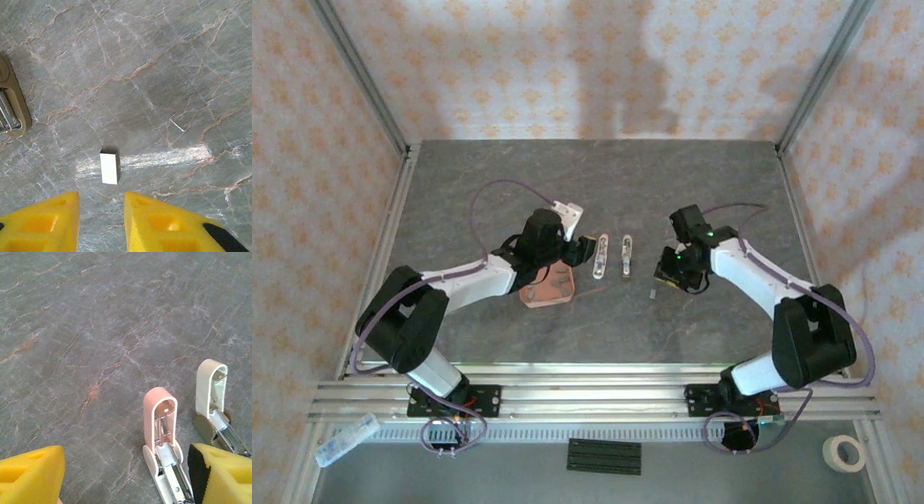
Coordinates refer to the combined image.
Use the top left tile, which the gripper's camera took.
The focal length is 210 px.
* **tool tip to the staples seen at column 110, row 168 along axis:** 53 millimeters
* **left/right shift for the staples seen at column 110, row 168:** 6 millimeters right
